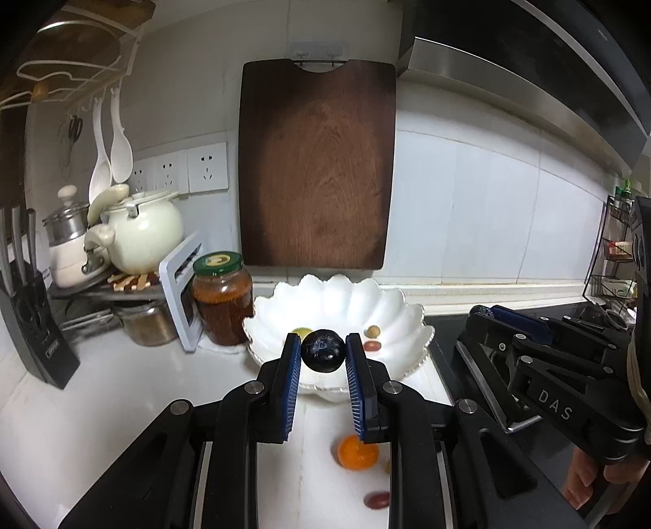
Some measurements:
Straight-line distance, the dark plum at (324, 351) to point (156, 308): 36.0 centimetres.
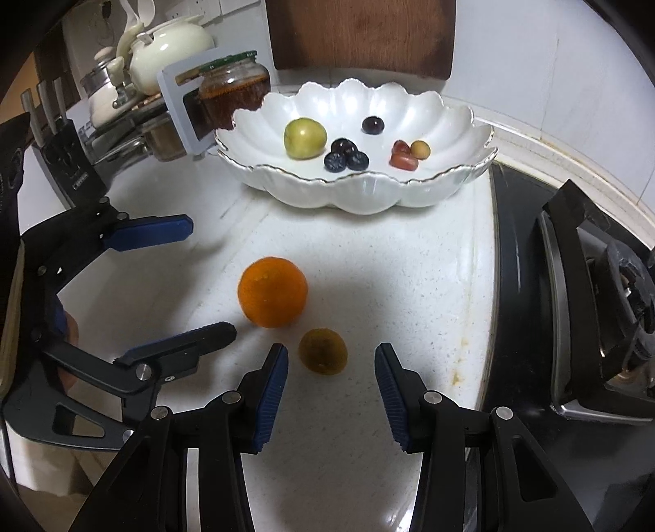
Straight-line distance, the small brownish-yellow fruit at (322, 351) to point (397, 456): 7.6 centimetres.
